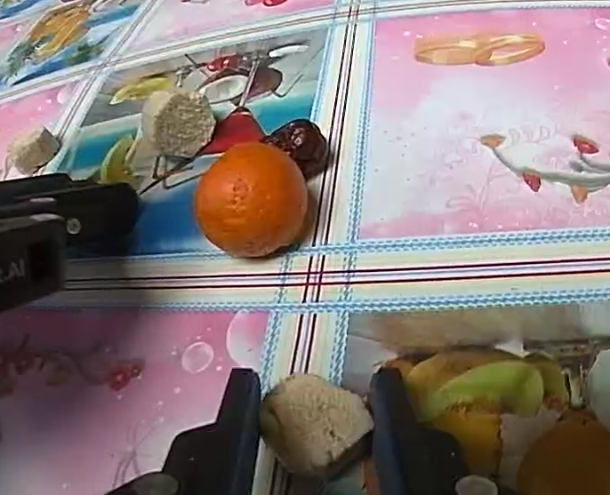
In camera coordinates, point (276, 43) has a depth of 0.244 metres.
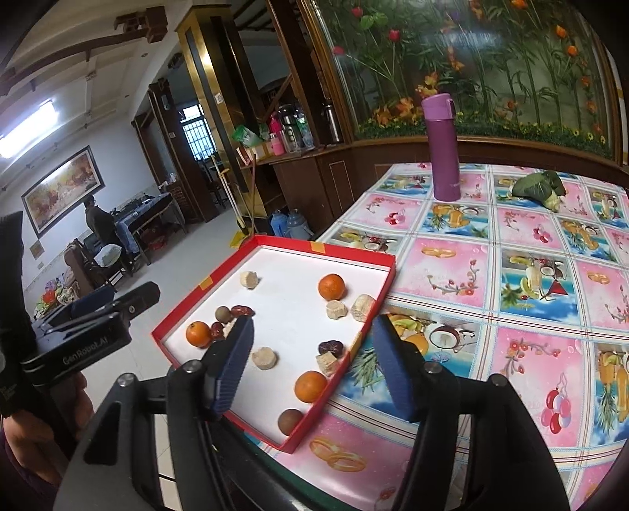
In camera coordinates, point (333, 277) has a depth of 0.288 metres.
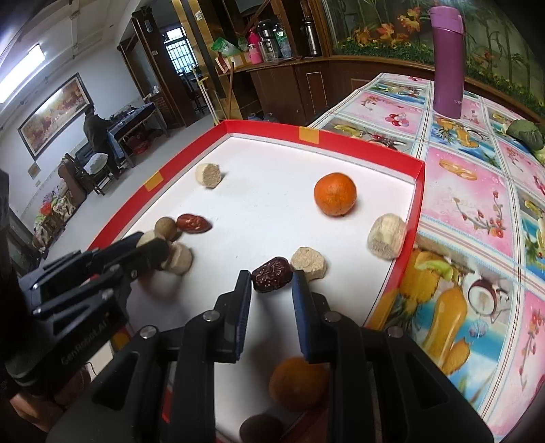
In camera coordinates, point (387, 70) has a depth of 0.799 metres.
